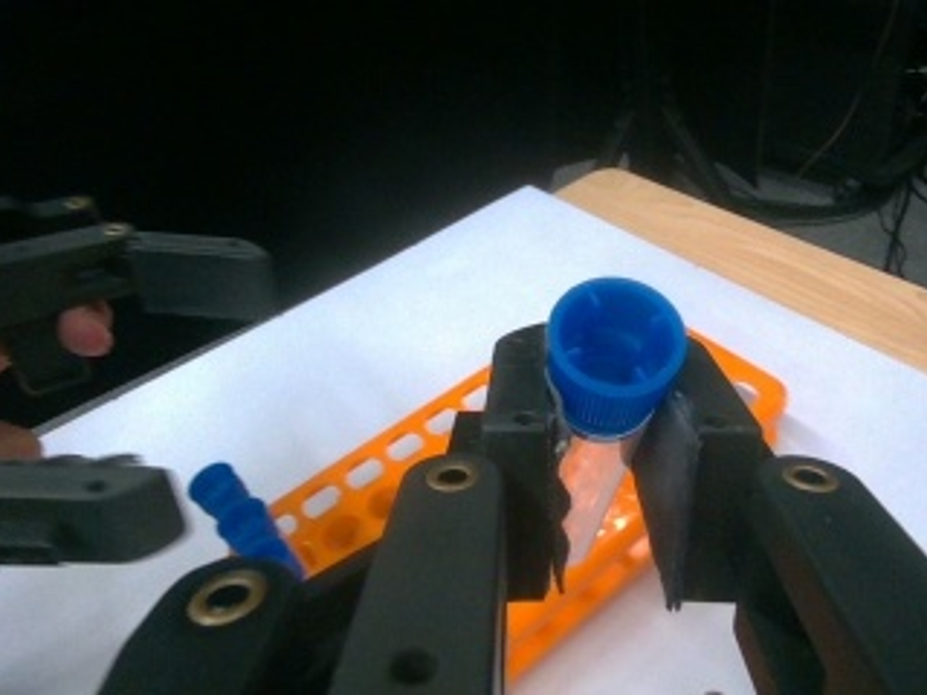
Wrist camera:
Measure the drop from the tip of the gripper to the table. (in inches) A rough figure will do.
The drop is 8 inches.
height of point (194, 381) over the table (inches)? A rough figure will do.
Its height is 0 inches.
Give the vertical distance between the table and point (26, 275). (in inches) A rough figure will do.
It's 8 inches up.
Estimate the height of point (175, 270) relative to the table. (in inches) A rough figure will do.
Its height is 7 inches.
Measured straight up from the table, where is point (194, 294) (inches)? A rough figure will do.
Its height is 7 inches.
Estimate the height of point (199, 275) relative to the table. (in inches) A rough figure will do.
It's 7 inches up.
